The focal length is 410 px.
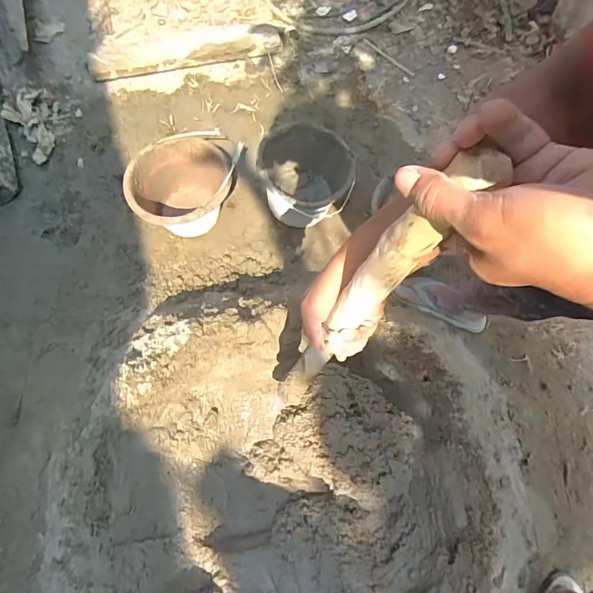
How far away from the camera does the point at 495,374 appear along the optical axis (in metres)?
1.124

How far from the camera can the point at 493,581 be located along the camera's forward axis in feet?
2.460

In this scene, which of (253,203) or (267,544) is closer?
(267,544)

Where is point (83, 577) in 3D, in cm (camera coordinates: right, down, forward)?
(-38.8, 51.1, 74.4)

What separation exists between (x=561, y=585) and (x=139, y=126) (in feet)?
6.226

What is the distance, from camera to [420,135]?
1494 mm

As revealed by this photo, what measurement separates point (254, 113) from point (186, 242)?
22.90 inches

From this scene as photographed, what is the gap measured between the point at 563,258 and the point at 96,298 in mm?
1340

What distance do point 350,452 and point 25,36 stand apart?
1.924 meters

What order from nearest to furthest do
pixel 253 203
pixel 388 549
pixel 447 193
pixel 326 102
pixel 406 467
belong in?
1. pixel 447 193
2. pixel 406 467
3. pixel 388 549
4. pixel 253 203
5. pixel 326 102

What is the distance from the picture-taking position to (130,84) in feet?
5.339

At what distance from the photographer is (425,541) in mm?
838

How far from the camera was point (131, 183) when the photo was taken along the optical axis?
121.3 cm

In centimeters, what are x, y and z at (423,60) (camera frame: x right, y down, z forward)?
(50.9, -94.3, 163.4)

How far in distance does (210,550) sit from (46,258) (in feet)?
3.382

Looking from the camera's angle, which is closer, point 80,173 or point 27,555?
point 27,555

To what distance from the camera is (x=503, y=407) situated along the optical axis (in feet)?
3.602

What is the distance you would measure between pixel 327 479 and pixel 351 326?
1.357ft

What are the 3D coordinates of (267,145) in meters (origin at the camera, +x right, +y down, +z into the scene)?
(-0.086, -0.455, 1.235)

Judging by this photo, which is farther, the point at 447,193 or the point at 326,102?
the point at 326,102

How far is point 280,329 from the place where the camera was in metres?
0.921

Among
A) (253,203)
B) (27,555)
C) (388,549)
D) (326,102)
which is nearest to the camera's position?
(388,549)

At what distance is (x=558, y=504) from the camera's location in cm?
103.4
